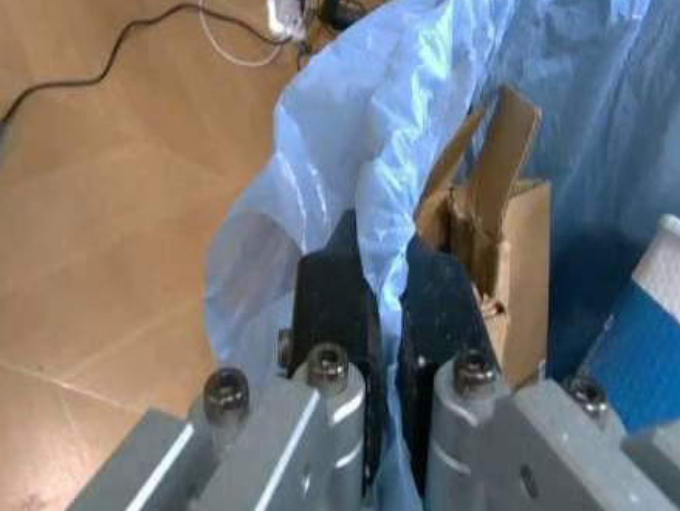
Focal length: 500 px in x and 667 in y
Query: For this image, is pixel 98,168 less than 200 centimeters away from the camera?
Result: Yep.
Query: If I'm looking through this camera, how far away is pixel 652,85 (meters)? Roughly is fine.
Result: About 0.17 meters.
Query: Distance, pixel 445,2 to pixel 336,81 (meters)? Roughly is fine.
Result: About 0.03 meters.
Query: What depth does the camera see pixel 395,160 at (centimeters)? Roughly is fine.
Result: About 11 centimeters.
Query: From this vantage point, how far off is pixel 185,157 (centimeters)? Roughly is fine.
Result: About 103 centimeters.
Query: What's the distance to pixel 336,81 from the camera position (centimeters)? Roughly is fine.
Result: About 13 centimeters.
